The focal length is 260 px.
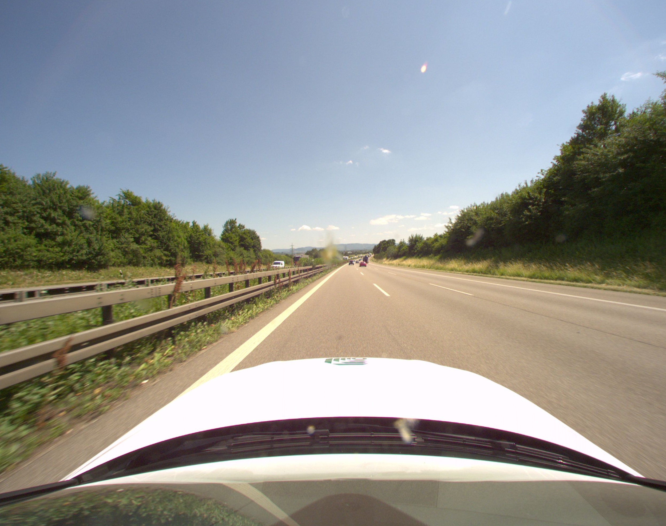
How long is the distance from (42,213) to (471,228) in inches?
2035

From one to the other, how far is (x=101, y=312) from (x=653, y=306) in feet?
46.7

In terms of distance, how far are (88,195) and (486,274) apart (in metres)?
43.4

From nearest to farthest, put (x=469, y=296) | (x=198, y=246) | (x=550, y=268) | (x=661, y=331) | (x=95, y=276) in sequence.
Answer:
(x=661, y=331) → (x=469, y=296) → (x=550, y=268) → (x=95, y=276) → (x=198, y=246)

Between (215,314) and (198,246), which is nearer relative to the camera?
(215,314)

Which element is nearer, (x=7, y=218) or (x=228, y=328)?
(x=228, y=328)

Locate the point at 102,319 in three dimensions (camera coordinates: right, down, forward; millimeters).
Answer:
(-3773, 920, 4402)

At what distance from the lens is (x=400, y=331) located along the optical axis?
555 cm

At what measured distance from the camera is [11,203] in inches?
909

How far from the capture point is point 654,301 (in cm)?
876

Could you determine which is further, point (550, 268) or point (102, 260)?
point (102, 260)

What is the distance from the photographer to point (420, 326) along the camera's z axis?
5.94 metres

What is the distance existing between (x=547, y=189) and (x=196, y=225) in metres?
53.0

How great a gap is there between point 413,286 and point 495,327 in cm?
981

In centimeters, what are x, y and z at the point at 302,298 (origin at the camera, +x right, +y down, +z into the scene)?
(-128, 147, 1100)

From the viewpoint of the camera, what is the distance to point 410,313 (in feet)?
24.5

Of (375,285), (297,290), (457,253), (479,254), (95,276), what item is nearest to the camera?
(297,290)

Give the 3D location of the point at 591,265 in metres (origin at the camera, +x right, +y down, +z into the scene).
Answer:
(18.14, 0.14, 17.42)

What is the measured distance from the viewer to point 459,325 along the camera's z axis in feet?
19.5

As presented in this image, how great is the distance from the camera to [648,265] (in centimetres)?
1342

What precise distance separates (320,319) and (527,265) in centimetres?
2504

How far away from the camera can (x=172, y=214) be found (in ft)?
140

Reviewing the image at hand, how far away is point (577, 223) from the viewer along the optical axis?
22.2 m
